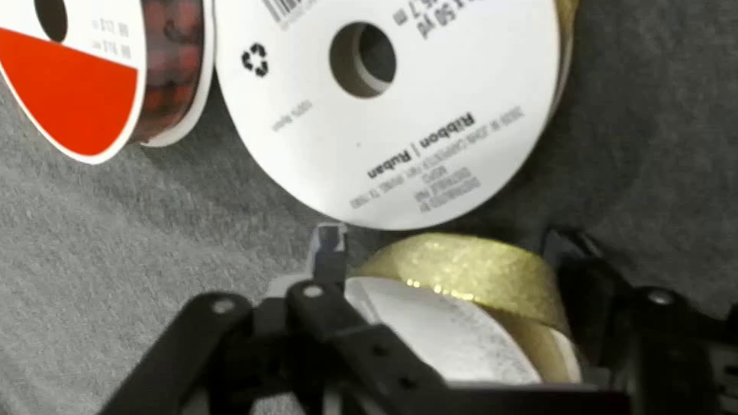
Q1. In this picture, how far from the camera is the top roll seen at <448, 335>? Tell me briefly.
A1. Somewhere near 0.147 m.

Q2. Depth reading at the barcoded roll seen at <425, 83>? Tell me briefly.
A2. Somewhere near 0.138 m.

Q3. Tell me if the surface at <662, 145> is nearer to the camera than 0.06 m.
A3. No

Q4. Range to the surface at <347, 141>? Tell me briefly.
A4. 0.153 m or so.

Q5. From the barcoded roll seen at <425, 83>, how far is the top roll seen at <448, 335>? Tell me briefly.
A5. 0.065 m

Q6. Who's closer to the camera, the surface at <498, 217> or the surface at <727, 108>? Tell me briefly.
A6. It looks like the surface at <727, 108> is nearer.

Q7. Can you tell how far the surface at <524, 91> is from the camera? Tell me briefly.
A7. 0.130 m.

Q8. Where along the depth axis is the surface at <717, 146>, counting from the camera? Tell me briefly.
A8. I'd estimate 0.136 m.

